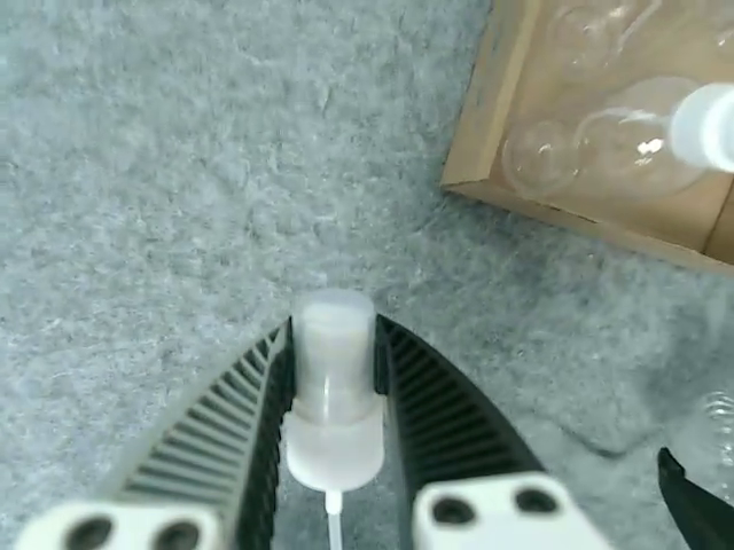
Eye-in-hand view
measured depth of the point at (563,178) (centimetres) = 24.3
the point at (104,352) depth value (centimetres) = 24.9
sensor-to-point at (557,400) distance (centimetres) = 25.7
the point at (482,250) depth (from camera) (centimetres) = 24.7
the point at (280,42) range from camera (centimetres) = 23.4
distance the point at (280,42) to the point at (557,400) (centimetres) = 21.5
